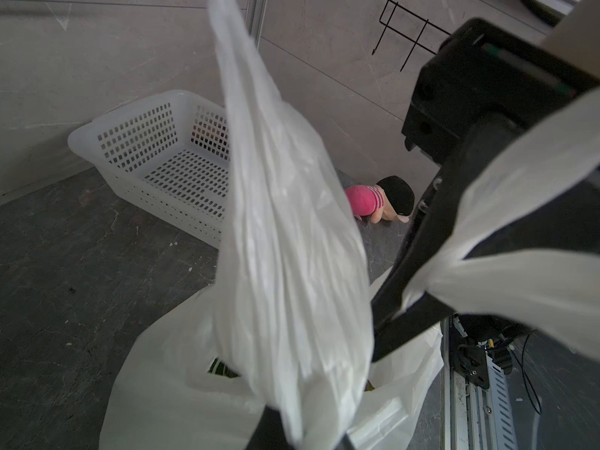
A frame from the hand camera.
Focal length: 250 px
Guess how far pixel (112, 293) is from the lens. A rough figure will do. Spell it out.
Thirty-four centimetres
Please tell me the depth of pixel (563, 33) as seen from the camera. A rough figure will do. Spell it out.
Eight centimetres
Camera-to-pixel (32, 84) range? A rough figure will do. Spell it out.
Thirty-six centimetres
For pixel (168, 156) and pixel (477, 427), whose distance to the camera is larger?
Pixel (168, 156)
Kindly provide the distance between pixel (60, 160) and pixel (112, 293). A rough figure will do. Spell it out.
Twenty-six centimetres
